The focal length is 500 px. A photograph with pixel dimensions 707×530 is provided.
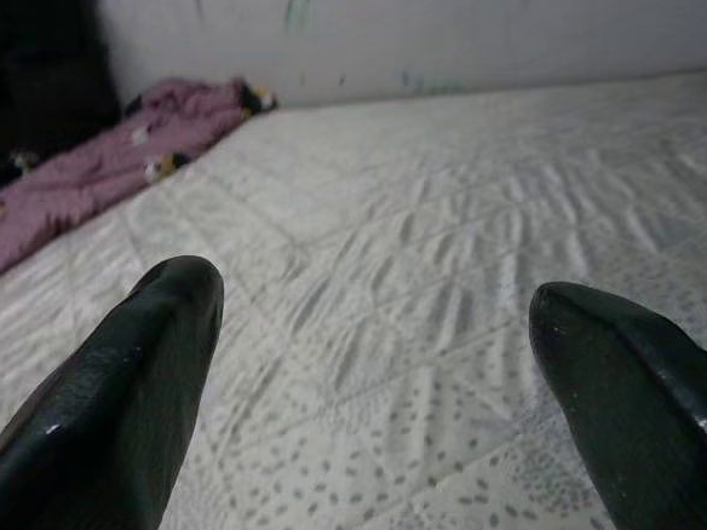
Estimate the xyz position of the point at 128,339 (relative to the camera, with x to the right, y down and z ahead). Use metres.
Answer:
(-0.031, 0.010, 0.067)

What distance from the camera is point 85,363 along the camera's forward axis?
6.2 centimetres

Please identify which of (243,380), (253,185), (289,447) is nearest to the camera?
(289,447)

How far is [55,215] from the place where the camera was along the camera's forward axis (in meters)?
0.854

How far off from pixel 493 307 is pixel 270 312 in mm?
229

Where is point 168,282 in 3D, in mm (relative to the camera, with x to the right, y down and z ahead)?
(-32, 3, 85)

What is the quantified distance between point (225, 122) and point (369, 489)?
1.175 meters

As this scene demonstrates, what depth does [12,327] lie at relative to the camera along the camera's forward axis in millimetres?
587

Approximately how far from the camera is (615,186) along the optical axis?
679 mm

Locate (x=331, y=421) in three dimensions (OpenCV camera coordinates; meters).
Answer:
(-0.018, 0.121, 0.380)

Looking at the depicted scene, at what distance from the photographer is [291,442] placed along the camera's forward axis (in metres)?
0.368

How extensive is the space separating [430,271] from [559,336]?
463 mm

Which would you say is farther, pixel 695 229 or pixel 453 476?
pixel 695 229

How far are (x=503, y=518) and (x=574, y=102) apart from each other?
1.020m

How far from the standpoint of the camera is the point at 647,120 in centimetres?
90.2

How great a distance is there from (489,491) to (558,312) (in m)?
0.261

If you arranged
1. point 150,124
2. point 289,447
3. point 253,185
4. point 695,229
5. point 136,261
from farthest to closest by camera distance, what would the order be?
point 150,124 → point 253,185 → point 136,261 → point 695,229 → point 289,447

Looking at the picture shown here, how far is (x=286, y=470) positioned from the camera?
1.140 ft

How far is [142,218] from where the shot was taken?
2.799 feet

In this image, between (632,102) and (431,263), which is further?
(632,102)

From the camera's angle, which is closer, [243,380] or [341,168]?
[243,380]

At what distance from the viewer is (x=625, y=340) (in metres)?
0.072

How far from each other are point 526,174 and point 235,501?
24.61 inches
